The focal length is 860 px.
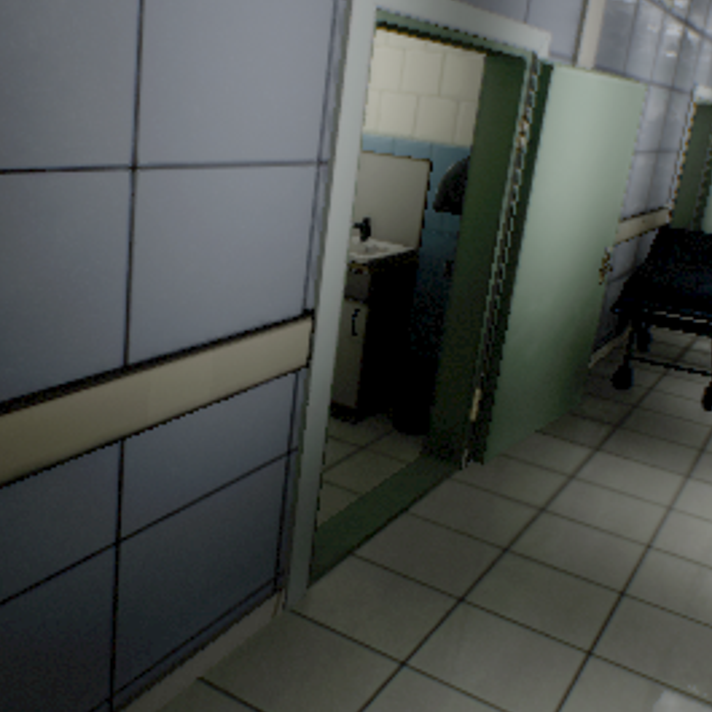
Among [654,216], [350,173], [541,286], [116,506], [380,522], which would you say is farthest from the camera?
[654,216]

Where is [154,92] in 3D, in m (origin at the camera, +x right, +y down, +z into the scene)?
(-0.47, -0.61, 1.96)

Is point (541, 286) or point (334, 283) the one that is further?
point (541, 286)

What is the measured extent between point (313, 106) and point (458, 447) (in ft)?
8.00

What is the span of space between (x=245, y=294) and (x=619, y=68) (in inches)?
152

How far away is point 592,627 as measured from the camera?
3.33m

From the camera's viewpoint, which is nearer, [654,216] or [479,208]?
[479,208]

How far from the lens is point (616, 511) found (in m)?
4.32

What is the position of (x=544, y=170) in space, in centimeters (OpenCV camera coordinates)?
(91, -91, 423)

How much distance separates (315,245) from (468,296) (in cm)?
173

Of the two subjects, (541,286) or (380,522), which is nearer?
(380,522)

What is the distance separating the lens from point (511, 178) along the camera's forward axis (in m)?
4.17

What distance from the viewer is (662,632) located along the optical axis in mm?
3356

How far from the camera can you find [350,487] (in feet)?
13.8

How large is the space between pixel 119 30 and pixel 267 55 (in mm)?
552

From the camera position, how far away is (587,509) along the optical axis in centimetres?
430

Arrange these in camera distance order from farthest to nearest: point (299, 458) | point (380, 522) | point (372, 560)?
point (380, 522)
point (372, 560)
point (299, 458)

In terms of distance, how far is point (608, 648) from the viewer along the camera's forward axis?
3209 mm

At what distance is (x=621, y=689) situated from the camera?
300cm

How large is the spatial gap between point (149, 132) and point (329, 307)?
1.04m

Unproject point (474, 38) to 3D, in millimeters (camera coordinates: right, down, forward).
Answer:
(458, -1256, 3402)

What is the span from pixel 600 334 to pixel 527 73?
326 centimetres

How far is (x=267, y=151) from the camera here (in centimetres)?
240
